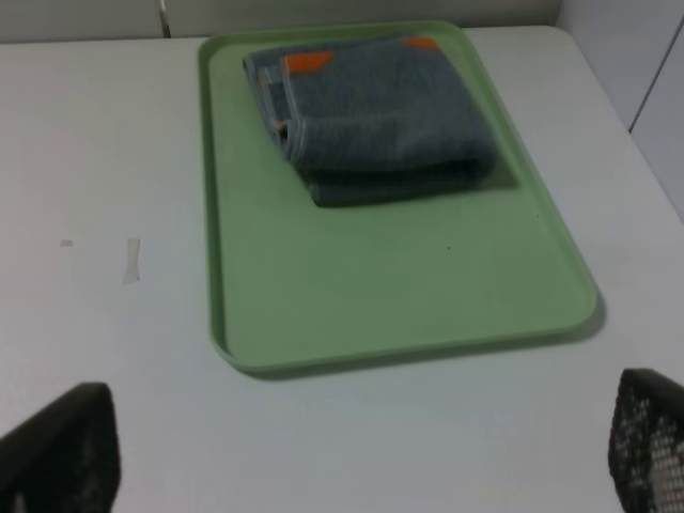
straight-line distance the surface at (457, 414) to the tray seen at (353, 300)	10.5 centimeters
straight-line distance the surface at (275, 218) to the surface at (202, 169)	7.7 centimeters
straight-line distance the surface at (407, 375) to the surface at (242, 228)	16.9 centimeters
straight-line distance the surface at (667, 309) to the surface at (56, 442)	46.0 centimeters
